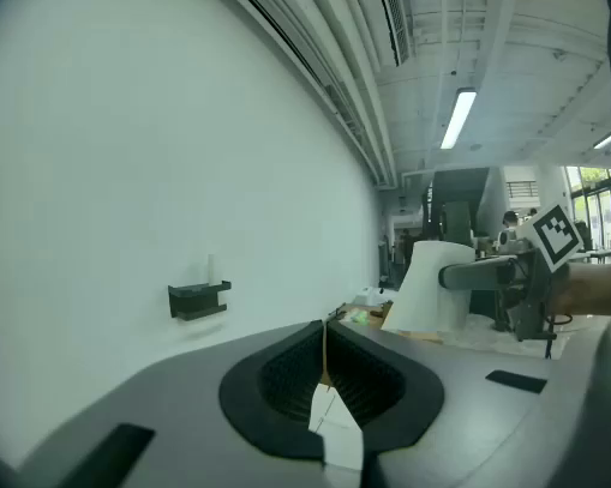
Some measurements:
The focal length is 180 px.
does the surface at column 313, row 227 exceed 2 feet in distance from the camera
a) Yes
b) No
a
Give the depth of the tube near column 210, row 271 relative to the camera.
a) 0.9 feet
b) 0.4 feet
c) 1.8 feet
c
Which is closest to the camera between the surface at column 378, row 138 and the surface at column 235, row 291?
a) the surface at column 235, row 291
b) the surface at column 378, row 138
a
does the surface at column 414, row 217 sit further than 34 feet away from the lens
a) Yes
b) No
b
